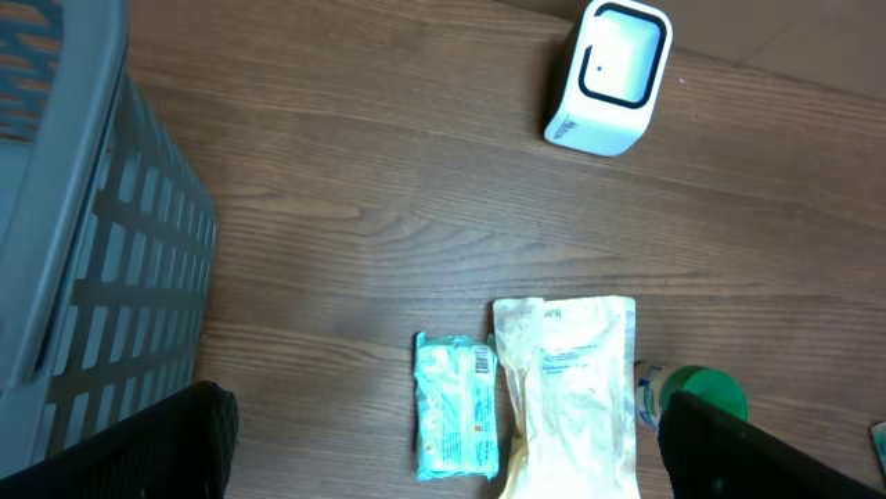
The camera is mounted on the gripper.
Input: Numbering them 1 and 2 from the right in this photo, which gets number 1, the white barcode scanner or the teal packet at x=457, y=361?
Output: the white barcode scanner
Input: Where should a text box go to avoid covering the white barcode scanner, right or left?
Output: left
